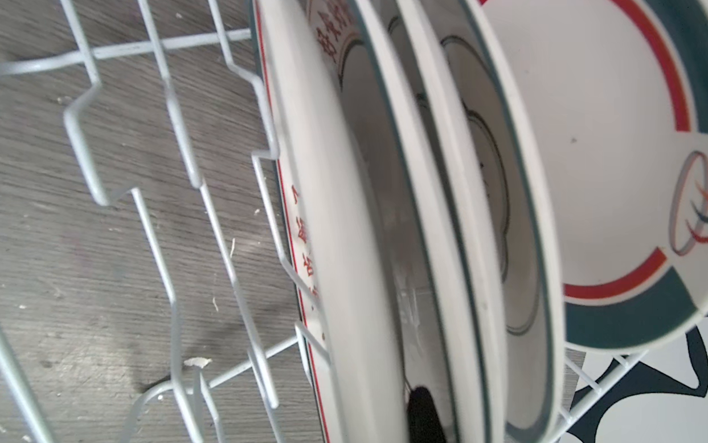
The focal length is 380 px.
### Which sits closer to the camera, the spot at pixel <122, 421> or the spot at pixel <32, 198>, in this frame?
spot at pixel <32, 198>

### Say which is more distant from the camera: the spot at pixel <6, 288> or the spot at pixel <664, 171>.
spot at pixel <6, 288>

### Need depth of the spot at pixel <29, 350> from the camera. (Unit: centimetres) Leave out the unit.
19.4

